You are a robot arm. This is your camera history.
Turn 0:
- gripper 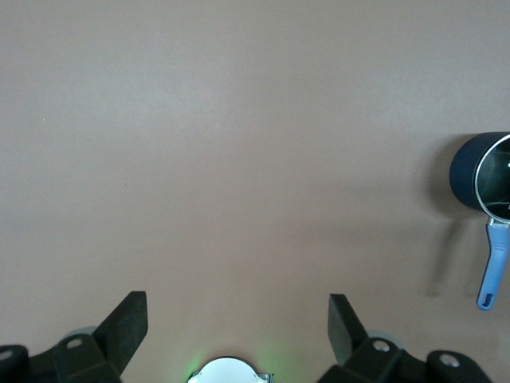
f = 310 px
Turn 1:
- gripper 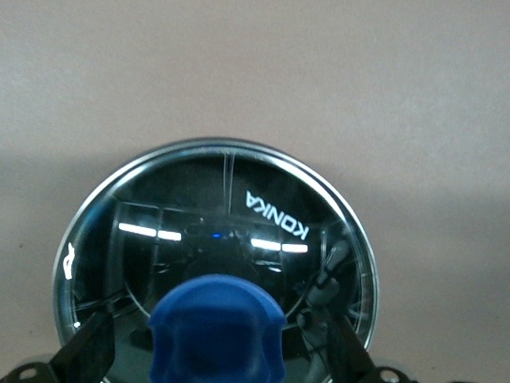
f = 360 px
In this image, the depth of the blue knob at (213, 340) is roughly 14 cm.
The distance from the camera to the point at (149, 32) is 25 cm.
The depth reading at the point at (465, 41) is 27 cm.
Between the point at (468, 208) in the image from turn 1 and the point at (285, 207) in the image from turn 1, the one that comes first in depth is the point at (285, 207) in the image from turn 1.
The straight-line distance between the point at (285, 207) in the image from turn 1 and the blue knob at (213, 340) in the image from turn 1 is 7 cm.
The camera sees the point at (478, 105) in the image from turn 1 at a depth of 28 cm.
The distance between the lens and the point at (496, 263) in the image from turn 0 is 57 cm.
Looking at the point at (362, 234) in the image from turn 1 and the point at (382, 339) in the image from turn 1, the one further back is the point at (382, 339) in the image from turn 1.
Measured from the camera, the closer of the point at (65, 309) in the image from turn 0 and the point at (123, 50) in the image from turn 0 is the point at (123, 50) in the image from turn 0.
